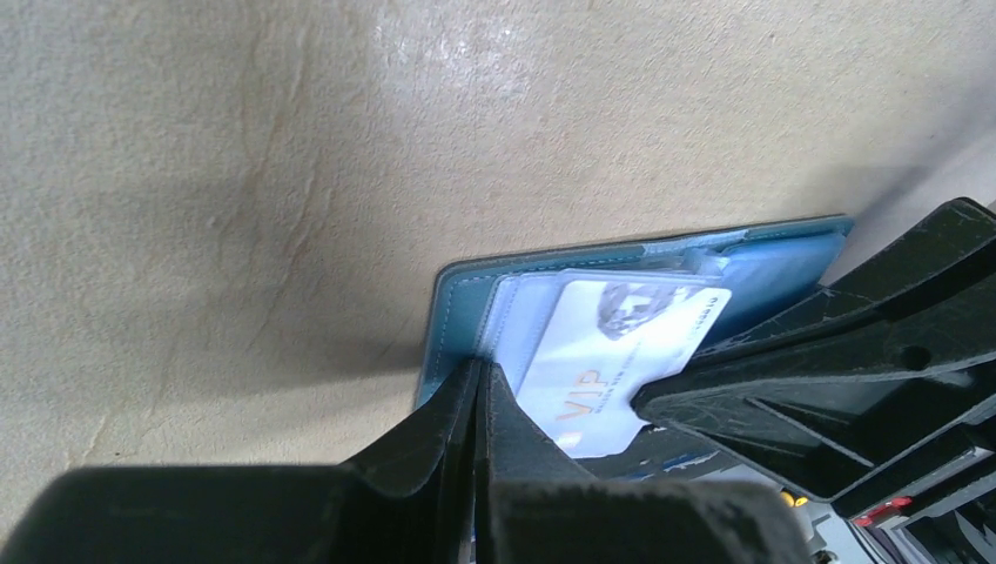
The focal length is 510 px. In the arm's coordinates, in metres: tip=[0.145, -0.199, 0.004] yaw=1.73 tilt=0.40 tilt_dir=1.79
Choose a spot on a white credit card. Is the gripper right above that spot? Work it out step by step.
White credit card: pixel (627, 329)
Going straight down, the gripper lands at: (473, 357)
Error right in the image ≈ 0.044 m
Error up in the image ≈ 0.007 m
Image right, in the arm's axes = (cos(yaw), sin(yaw)) = (cos(1.73), sin(1.73)) = (-0.159, 0.987)
Image up, in the arm's axes = (-sin(yaw), cos(yaw)) = (-0.987, -0.159)
Move = error right * image right + error up * image up = 0.044 * (-0.159, 0.987) + 0.007 * (-0.987, -0.159) = (-0.014, 0.042) m
Target = tip + move = (0.145, -0.199) + (-0.014, 0.042) = (0.131, -0.157) m
Length of the move = sqrt((-0.014)^2 + 0.042^2) = 0.044 m
Lined up (within 0.02 m)? 0.044 >= 0.02, so no
